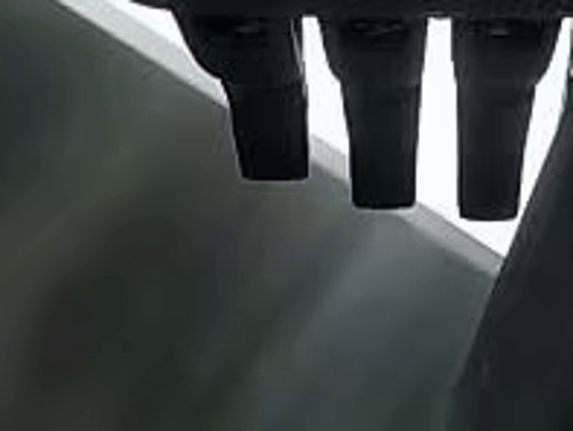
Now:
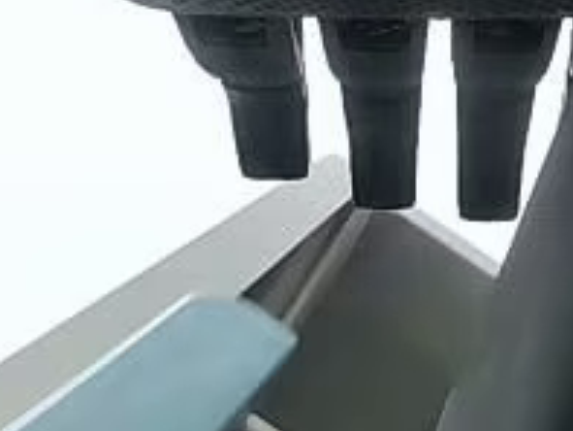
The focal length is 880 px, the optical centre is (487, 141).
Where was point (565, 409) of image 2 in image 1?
on the gripper
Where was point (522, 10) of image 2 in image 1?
on the gripper
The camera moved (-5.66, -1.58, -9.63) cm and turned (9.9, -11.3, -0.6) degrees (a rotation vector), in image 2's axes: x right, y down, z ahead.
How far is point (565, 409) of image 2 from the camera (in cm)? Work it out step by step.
Match in image 1: it moves with the camera, so can't triangulate
Depth ≈ 7.5 cm
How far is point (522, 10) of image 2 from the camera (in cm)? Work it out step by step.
Match in image 1: it moves with the camera, so can't triangulate
Depth ≈ 7.9 cm
